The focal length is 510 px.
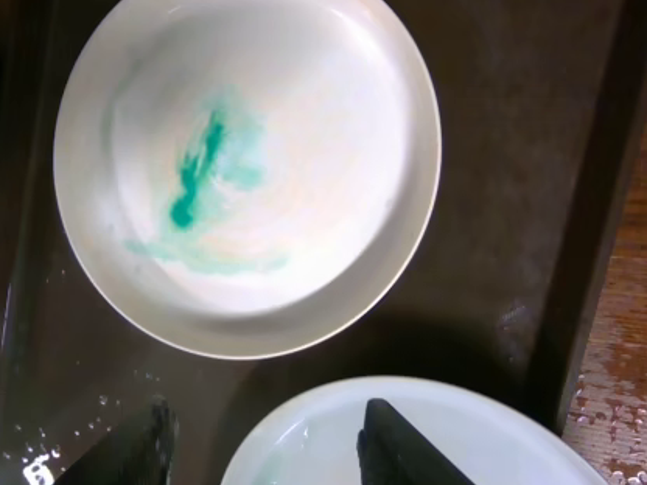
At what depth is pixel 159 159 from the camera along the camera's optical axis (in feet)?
0.840

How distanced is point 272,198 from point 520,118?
0.380 ft

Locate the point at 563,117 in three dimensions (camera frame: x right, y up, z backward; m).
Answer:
(0.102, 0.054, -0.227)

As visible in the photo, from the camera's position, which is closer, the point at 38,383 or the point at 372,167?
the point at 372,167

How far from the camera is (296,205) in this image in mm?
245

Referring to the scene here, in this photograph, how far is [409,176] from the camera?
9.10 inches

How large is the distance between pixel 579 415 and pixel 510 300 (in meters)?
0.056

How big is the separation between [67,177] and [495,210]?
0.212 m

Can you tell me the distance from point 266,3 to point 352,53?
0.161 feet

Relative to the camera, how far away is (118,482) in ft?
0.205

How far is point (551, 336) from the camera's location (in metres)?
0.231

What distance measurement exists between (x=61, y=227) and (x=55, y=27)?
0.370 ft

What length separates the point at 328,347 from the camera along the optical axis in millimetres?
247

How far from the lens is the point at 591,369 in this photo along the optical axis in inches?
9.05

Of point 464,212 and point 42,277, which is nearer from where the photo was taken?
point 464,212

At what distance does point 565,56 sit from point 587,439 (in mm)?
164

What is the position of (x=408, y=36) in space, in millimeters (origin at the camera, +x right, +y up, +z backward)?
(36, 90, -224)

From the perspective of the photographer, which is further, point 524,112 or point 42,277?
point 42,277

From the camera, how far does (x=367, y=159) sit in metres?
0.235

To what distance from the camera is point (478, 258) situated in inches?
9.24

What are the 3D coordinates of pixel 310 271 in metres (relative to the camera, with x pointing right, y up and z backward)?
(-0.007, -0.014, -0.245)
